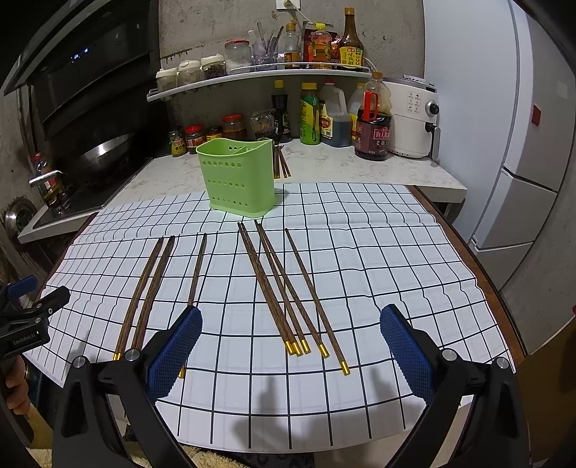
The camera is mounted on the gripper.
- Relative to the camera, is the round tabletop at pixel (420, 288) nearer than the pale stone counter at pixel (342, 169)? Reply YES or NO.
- YES
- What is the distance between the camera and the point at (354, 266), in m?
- Somewhere near 0.321 m.
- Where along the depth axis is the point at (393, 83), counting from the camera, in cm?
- 52.5 cm from the camera.
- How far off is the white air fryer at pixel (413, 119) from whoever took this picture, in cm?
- Its depth is about 57.5 cm.
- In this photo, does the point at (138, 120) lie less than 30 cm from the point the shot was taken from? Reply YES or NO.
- NO
